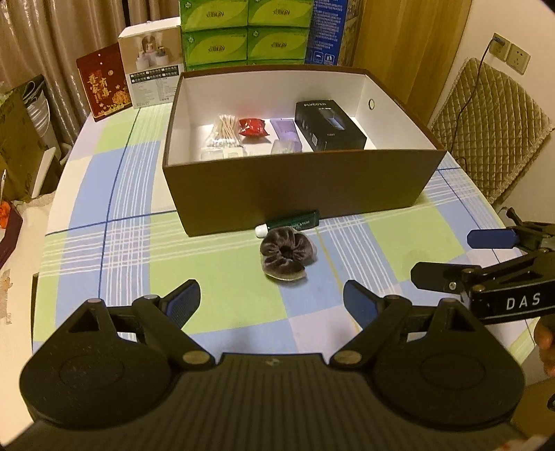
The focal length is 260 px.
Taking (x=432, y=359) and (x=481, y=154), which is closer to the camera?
(x=432, y=359)

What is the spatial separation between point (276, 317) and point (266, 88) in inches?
14.42

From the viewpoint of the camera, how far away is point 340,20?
0.413m

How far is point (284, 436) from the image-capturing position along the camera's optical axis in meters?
0.036

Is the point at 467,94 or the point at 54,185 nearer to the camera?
the point at 467,94

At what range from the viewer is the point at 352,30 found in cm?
54.1

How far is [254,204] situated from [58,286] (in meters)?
0.291

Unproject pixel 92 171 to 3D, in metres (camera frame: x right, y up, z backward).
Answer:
(-0.318, 0.087, -0.371)

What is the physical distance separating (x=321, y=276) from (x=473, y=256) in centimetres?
25.8

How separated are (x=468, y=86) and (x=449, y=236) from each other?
2.398 feet

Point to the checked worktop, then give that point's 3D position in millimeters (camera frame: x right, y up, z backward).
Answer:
(222, 278), at (-57, -65, -285)

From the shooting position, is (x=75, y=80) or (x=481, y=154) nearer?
(x=481, y=154)

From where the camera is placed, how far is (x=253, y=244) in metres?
0.314

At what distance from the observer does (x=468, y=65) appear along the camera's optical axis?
23.43 inches

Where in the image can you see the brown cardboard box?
(298, 189)

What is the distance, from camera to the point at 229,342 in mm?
240

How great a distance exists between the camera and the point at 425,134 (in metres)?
0.306

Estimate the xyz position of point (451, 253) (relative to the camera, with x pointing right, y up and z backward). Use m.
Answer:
(0.267, -0.048, -0.316)

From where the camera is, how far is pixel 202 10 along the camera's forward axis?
0.352m
